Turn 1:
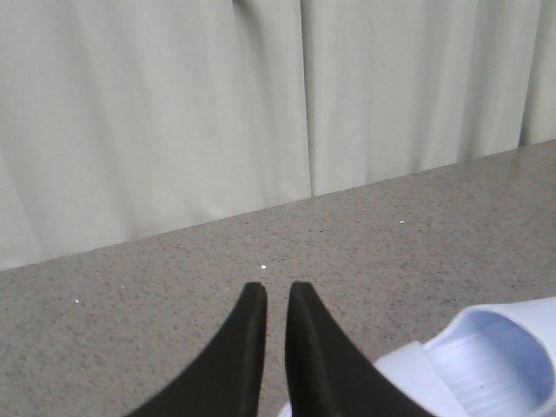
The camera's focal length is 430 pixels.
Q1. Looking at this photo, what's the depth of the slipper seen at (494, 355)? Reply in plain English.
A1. The camera is 32.1cm from the slipper seen at (494, 355).

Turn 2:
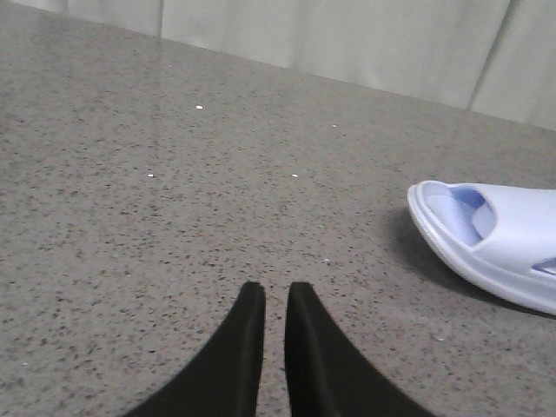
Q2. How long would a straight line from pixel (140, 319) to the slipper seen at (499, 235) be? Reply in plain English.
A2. Somewhere around 21.1cm.

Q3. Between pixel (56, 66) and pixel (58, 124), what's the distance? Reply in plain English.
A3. It comes to 12.2cm.

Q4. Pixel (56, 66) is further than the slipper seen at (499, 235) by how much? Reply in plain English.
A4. Looks like 16.6cm.

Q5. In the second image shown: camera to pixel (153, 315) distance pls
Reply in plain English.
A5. Maybe 21.3cm.

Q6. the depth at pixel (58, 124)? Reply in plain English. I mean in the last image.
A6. Looks like 34.0cm.

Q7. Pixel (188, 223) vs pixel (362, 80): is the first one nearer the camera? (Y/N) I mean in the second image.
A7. Y.

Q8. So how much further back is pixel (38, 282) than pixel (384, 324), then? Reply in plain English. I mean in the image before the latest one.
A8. Around 6.9cm deeper.

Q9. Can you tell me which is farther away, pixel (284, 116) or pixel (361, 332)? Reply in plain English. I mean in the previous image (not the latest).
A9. Probably pixel (284, 116).

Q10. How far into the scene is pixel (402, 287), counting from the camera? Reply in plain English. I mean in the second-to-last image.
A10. I'd estimate 46.0cm.

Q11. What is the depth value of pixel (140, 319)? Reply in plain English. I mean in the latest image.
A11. Close to 20.9cm.

